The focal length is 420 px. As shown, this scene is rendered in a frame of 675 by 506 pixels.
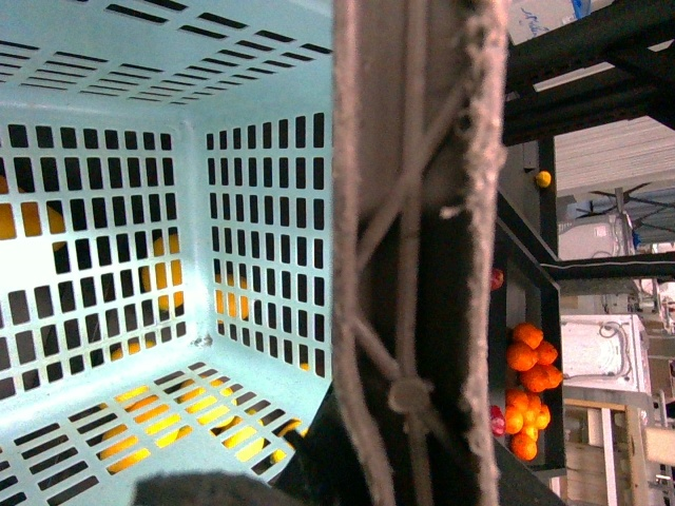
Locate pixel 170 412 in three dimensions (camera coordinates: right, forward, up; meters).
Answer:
(-0.116, 0.290, -0.107)

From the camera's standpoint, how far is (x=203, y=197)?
33.7 cm

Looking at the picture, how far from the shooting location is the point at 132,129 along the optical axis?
0.292 m

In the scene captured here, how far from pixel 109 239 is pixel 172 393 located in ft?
0.397

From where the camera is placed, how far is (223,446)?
0.866 feet

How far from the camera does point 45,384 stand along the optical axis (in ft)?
0.930

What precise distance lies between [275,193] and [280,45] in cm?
11.9

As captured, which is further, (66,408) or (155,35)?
(66,408)

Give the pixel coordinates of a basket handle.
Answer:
[405,265]

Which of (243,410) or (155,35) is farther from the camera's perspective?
(243,410)

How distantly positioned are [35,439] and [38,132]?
0.636 ft

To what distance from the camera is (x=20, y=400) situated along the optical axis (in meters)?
0.275

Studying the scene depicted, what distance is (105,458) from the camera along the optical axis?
25.5 cm

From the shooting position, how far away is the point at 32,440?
0.872 feet

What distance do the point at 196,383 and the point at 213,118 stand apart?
19.8 cm

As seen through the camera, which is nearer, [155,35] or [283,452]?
[155,35]

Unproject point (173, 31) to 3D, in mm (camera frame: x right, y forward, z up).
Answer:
(-66, 168, 92)

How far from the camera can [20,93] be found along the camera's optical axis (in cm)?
23.2
